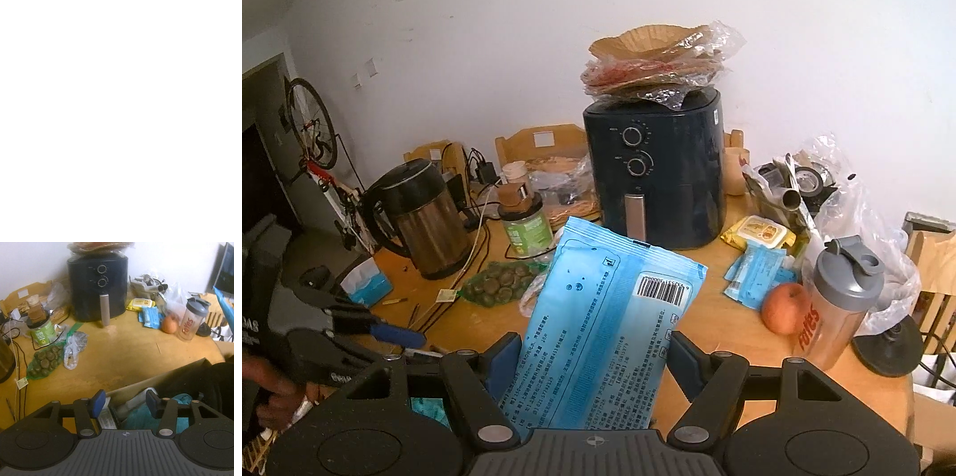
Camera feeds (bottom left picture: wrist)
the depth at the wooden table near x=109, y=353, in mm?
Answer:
470 millimeters
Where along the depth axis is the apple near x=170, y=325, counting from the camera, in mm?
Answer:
510 millimeters
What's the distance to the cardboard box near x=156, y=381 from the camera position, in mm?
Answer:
226 millimeters
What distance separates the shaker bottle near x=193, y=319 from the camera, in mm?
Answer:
423 millimeters
